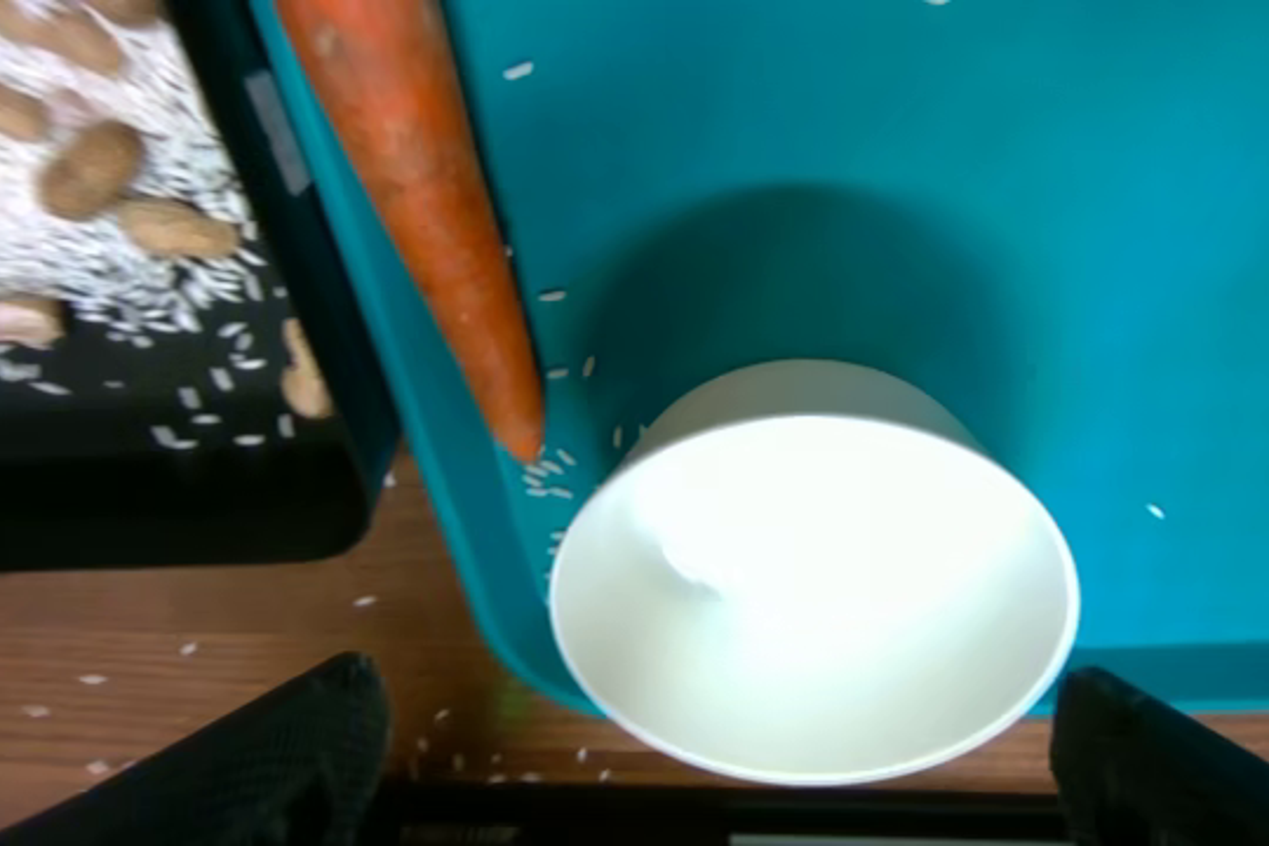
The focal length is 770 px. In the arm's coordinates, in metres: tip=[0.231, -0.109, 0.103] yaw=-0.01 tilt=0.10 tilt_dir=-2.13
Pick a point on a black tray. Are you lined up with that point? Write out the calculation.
Black tray: pixel (90, 497)
Where the gripper would land: (736, 417)
Error right in the image ≈ -0.191 m
Error up in the image ≈ -0.057 m
Image right, in the arm's axes = (cos(yaw), sin(yaw)) = (cos(-0.01), sin(-0.01)) = (1.000, -0.010)
Image up, in the arm's axes = (-sin(yaw), cos(yaw)) = (0.010, 1.000)
Move = error right × image right + error up × image up = -0.191 × (1.000, -0.010) + (-0.057) × (0.010, 1.000) = (-0.192, -0.055) m
Goal = tip + move = (0.231, -0.109) + (-0.192, -0.055) = (0.039, -0.164) m
Distance to move = √((-0.192)² + (-0.055)²) = 0.200 m
Lined up (within 0.02 m)? 0.200 ≥ 0.02, so no
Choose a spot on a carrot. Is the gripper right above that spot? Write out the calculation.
Carrot: pixel (372, 43)
Where the gripper would land: (736, 417)
Error right in the image ≈ -0.066 m
Error up in the image ≈ 0.066 m
Image right, in the arm's axes = (cos(yaw), sin(yaw)) = (cos(-0.01), sin(-0.01)) = (1.000, -0.010)
Image up, in the arm's axes = (-sin(yaw), cos(yaw)) = (0.010, 1.000)
Move = error right × image right + error up × image up = -0.066 × (1.000, -0.010) + 0.066 × (0.010, 1.000) = (-0.065, 0.067) m
Goal = tip + move = (0.231, -0.109) + (-0.065, 0.067) = (0.166, -0.042) m
Distance to move = √((-0.065)² + 0.067²) = 0.093 m
Lined up (within 0.02 m)? 0.093 ≥ 0.02, so no
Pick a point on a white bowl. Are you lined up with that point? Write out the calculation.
White bowl: pixel (816, 588)
Where the gripper would land: (736, 417)
Error right in the image ≈ 0.024 m
Error up in the image ≈ -0.081 m
Image right, in the arm's axes = (cos(yaw), sin(yaw)) = (cos(-0.01), sin(-0.01)) = (1.000, -0.010)
Image up, in the arm's axes = (-sin(yaw), cos(yaw)) = (0.010, 1.000)
Move = error right × image right + error up × image up = 0.024 × (1.000, -0.010) + (-0.081) × (0.010, 1.000) = (0.023, -0.081) m
Goal = tip + move = (0.231, -0.109) + (0.023, -0.081) = (0.254, -0.190) m
Distance to move = √(0.023² + (-0.081)²) = 0.084 m
Lined up (within 0.02 m)? 0.084 ≥ 0.02, so no
